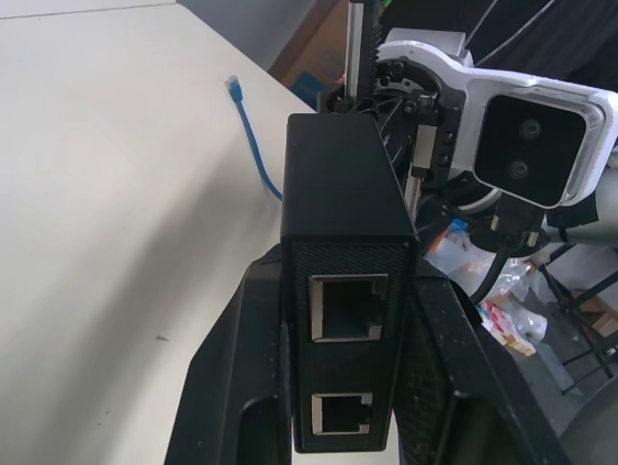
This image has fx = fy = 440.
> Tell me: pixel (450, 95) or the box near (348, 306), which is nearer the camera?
The box near (348, 306)
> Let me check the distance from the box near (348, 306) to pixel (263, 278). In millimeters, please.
Roughly 17 mm
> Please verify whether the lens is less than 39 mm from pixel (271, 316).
Nope
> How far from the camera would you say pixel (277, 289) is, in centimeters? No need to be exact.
Roughly 8 cm
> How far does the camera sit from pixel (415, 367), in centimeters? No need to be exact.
Roughly 7 cm
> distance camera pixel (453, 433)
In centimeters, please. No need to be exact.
Roughly 6 cm
